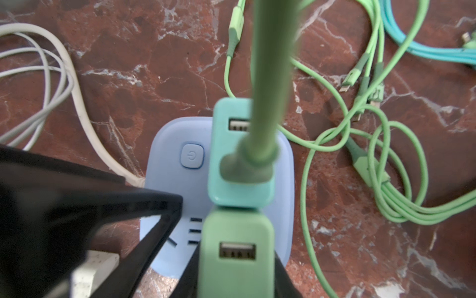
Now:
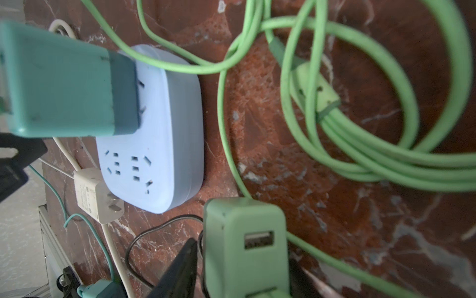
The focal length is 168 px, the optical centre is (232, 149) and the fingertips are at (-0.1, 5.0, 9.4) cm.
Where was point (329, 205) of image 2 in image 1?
[376, 244]
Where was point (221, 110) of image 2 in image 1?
[305, 178]
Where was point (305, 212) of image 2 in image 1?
[363, 252]
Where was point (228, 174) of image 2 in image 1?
[301, 230]
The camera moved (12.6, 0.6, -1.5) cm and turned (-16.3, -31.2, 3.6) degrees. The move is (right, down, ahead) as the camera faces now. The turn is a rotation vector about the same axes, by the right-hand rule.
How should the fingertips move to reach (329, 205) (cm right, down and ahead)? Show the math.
In image 1: (376, 244)
Lens distortion: small
Corrected for the turn = (376, 244) rotated by (16.3, 31.2, -3.6) degrees = (661, 238)
Shift in x = 661 − 329 = 332 px
Pixels from centre = 661 − 232 = 429 px
Depth = (focal length × move right − pixels from centre × move ahead) / shift = (168 × 12.6 − 429 × (-1.5)) / 332 = (2116.8 − (-643.5)) / 332 = 2760.3 / 332 = 8.3 cm
Right of the camera ≈ 4.8 cm
Down from the camera ≈ 2.6 cm
From the fingertips = (right, down, depth) − fingertips = (4.8, 2.6, 8.3) − (-0.1, 5.0, 9.4) = (4.9, -2.4, -1.1) cm
Is that point where the fingertips would close? no
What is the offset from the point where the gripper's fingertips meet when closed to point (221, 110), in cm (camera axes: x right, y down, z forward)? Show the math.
In image 1: (305, 178)
Lens distortion: small
Corrected for the turn = (305, 178) rotated by (16.3, 31.2, -3.6) degrees = (469, 120)
Shift in x = 469 − 221 = 248 px
Pixels from centre = 469 − 232 = 237 px
Depth = (focal length × move right − pixels from centre × move ahead) / shift = (168 × 12.6 − 237 × (-1.5)) / 248 = (2116.8 − (-355.5)) / 248 = 2472.3 / 248 = 10.0 cm
Right of the camera = (x − centre x) × depth / focal length = (221 − 232) × 10.0 / 168 = -0.7 cm
Down from the camera = (y − centre y) × depth / focal length = (110 − 149) × 10.0 / 168 = -2.3 cm
From the fingertips = (right, down, depth) − fingertips = (-0.7, -2.3, 10.0) − (-0.1, 5.0, 9.4) = (-0.6, -7.3, 0.6) cm
Is that point where the fingertips would close? no
